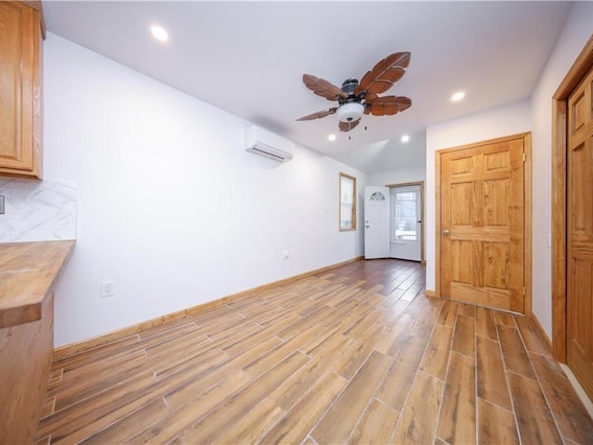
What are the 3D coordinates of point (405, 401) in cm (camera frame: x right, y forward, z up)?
(63, 124, -103)

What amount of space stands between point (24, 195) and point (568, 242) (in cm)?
389

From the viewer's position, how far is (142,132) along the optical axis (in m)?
2.01

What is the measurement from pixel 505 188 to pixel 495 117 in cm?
86

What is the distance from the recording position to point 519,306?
2.39 meters

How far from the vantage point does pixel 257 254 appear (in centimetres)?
306

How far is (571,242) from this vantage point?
151 centimetres

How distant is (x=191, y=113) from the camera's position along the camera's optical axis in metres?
2.34

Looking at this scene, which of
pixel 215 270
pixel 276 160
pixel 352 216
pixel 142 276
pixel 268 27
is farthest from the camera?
pixel 352 216

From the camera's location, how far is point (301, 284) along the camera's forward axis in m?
3.46

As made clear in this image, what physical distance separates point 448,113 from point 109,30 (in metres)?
3.46

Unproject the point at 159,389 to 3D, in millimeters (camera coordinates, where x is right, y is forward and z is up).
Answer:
(-853, 1312, -1033)

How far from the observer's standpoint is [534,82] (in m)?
2.09

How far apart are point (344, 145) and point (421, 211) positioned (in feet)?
9.80

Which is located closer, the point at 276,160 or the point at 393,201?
the point at 276,160

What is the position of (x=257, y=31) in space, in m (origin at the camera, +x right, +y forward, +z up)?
(-0.29, 1.57, 1.41)

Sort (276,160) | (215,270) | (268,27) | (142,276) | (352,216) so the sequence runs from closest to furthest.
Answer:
(268,27)
(142,276)
(215,270)
(276,160)
(352,216)

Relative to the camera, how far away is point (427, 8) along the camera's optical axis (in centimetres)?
139

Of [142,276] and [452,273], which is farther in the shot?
[452,273]

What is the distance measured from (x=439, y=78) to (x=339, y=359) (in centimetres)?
265

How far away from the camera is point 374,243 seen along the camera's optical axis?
5648mm

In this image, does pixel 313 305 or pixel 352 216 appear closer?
pixel 313 305

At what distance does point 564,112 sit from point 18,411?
3.58 metres
